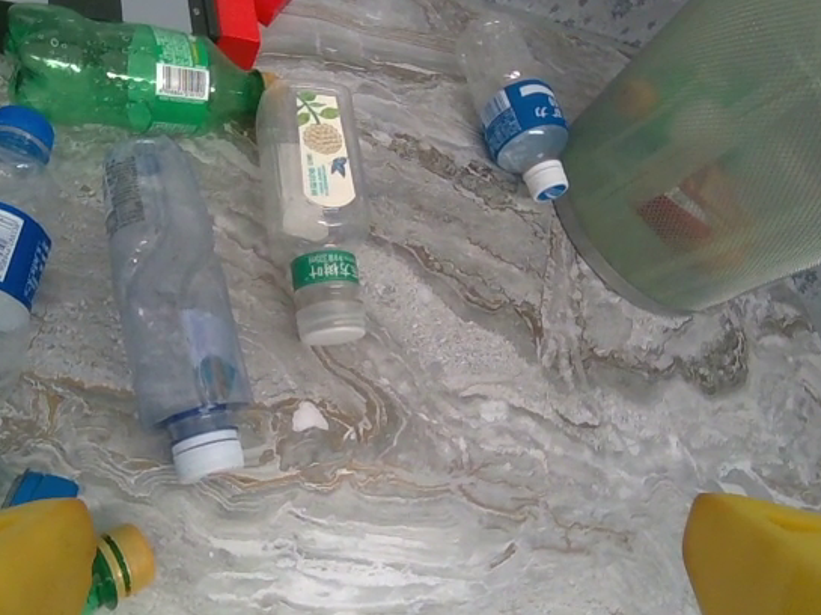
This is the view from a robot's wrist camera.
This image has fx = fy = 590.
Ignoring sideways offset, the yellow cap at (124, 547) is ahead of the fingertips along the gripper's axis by 0.115 metres.
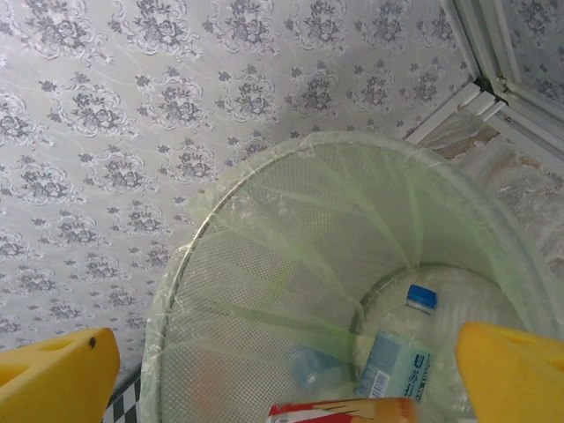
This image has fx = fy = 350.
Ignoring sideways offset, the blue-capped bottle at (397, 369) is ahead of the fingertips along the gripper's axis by 0.189 metres.
